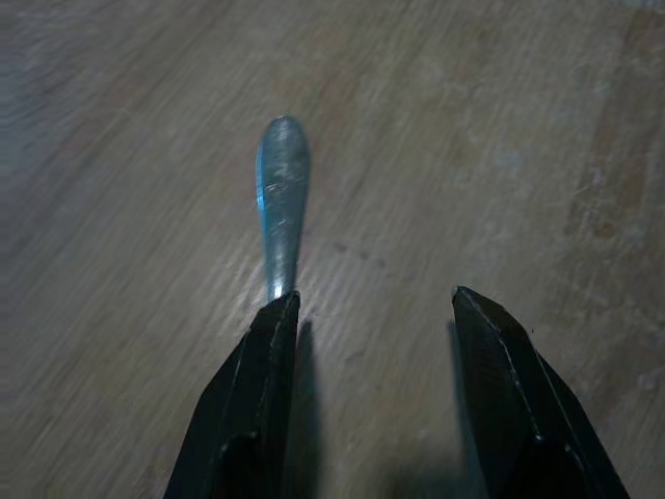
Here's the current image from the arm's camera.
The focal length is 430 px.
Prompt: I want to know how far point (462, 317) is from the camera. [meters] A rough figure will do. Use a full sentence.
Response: In this image, the depth of point (462, 317) is roughly 0.11 meters.

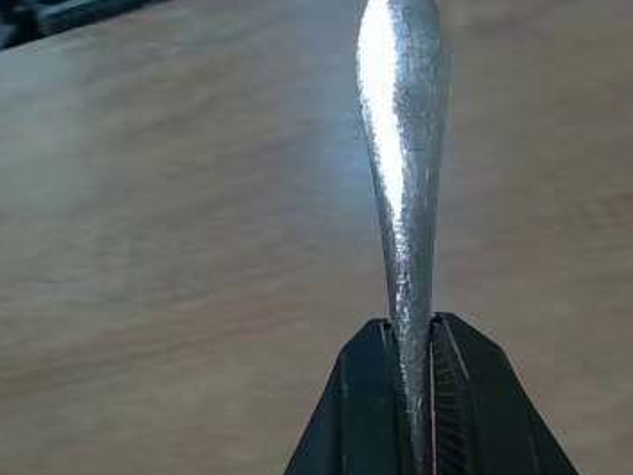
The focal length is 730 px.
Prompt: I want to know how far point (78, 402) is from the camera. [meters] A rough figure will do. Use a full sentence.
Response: In this image, the depth of point (78, 402) is roughly 0.23 meters.

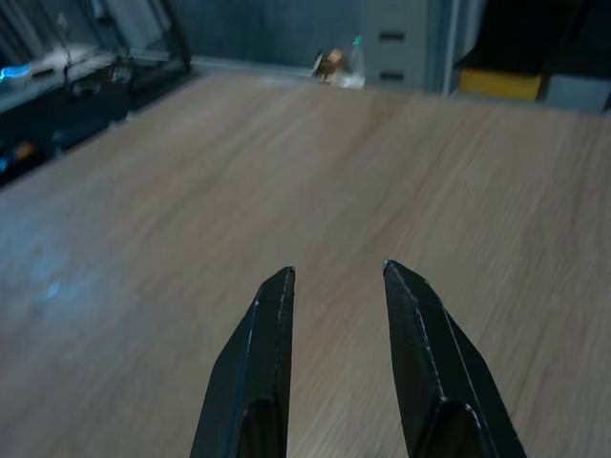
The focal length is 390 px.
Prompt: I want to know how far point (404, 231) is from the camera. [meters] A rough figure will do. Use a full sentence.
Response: In this image, the depth of point (404, 231) is roughly 0.28 meters.

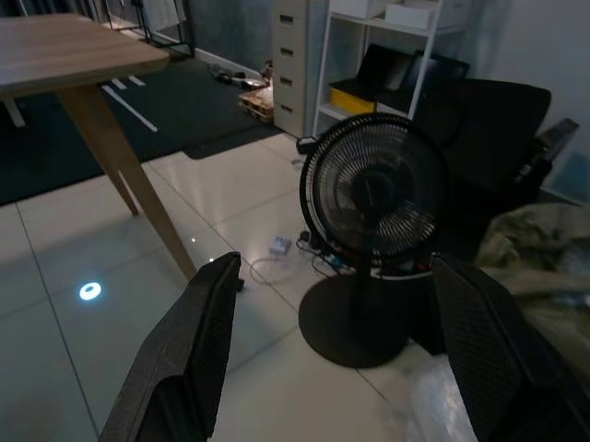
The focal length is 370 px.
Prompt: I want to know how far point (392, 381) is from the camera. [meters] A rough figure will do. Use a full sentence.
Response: In this image, the depth of point (392, 381) is roughly 0.91 meters.

